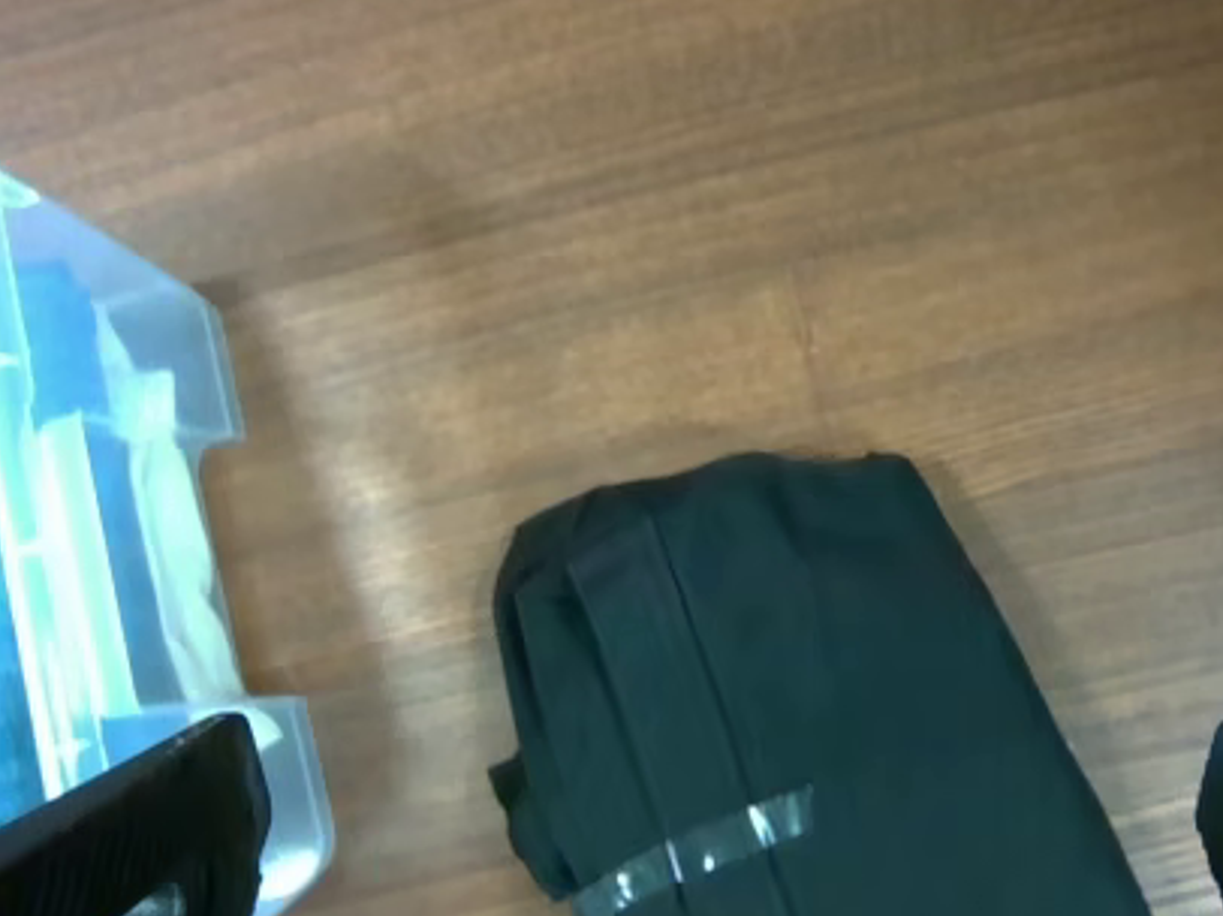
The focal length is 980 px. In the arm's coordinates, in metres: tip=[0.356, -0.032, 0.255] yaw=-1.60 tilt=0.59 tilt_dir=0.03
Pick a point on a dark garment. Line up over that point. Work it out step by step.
Dark garment: at (760, 652)
Where the gripper would land: (783, 629)
Error right in the picture: about -0.007 m
Error up in the picture: about -0.007 m
Picture right, in the arm's axes = (cos(yaw), sin(yaw)) = (cos(-1.60), sin(-1.60)) = (-0.029, -1.000)
Picture up, in the arm's axes = (-sin(yaw), cos(yaw)) = (1.000, -0.029)
Move = error right * picture right + error up * picture up = -0.007 * (-0.029, -1.000) + (-0.007) * (1.000, -0.029) = (-0.007, 0.007) m
Target = tip + move = (0.356, -0.032) + (-0.007, 0.007) = (0.349, -0.025) m
Length of the move = sqrt((-0.007)^2 + 0.007^2) = 0.010 m
Lined up already (within 0.02 m)? 0.010 < 0.02, so yes
